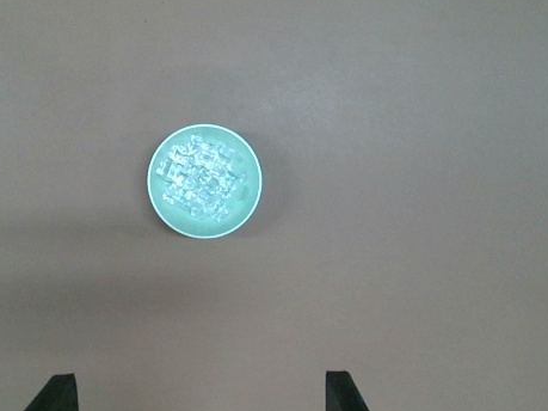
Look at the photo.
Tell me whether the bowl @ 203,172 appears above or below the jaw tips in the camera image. The bowl @ 203,172 appears above the jaw tips in the camera image.
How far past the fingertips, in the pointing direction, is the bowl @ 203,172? It's 416mm.
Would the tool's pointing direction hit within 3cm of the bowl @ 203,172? no
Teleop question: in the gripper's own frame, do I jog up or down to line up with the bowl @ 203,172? Move the gripper up.
